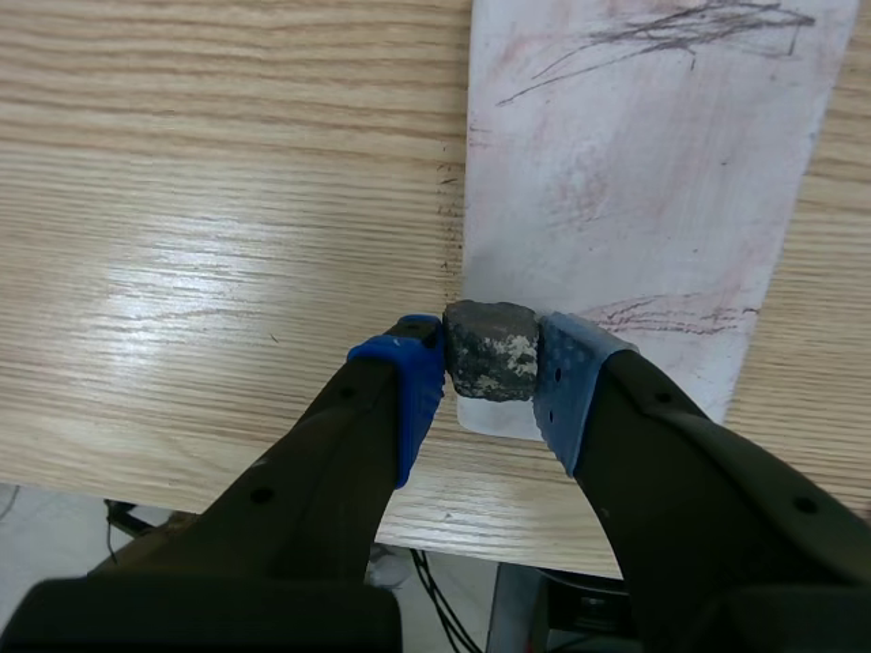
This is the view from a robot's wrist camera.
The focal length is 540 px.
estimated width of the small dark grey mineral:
0.9 inches
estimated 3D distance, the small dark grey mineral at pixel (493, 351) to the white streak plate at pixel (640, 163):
2.0 inches
